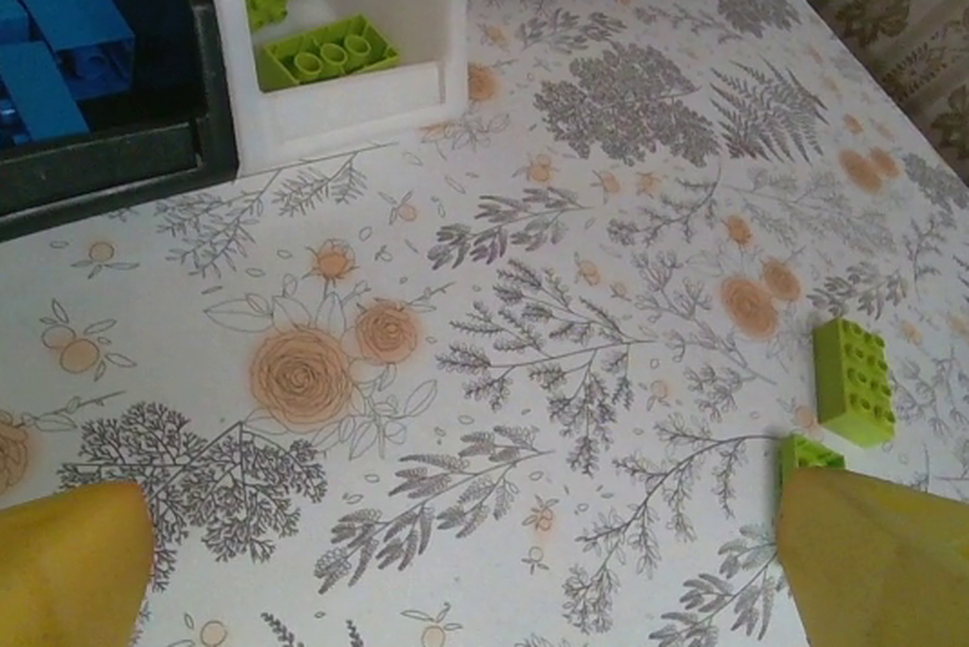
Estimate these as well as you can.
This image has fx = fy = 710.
Prompt: How long is the lime green brick near 852,374 from one end to the other?
[A] 6.6 cm [B] 12.2 cm
Response: [A]

Prompt: Determine the physical width of the lime green brick near 852,374.
[A] 1.8 cm [B] 3.9 cm
Response: [B]

Prompt: Using depth, how far is the long green lego near 799,452 from the lime green brick near 852,374?
[A] 12.6 cm [B] 6.2 cm [C] 25.6 cm
Response: [B]

